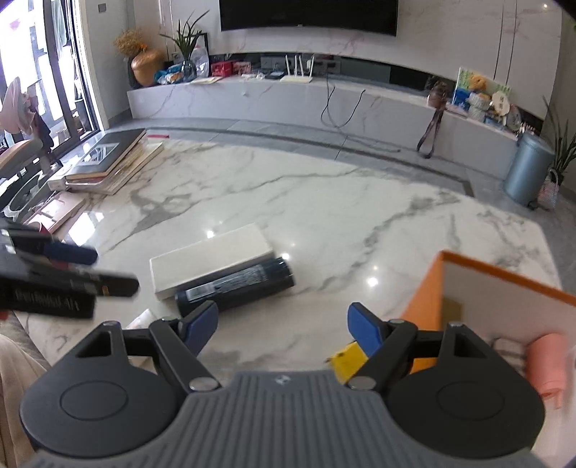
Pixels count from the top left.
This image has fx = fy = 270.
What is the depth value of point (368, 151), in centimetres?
143.6
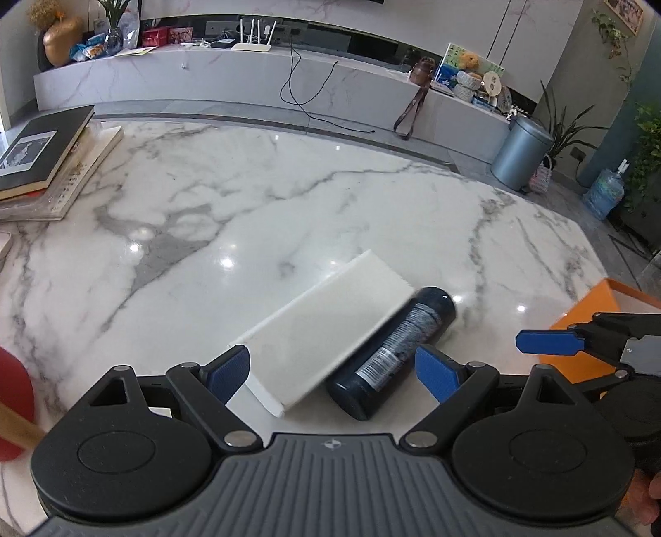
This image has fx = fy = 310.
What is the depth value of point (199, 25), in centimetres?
119.9
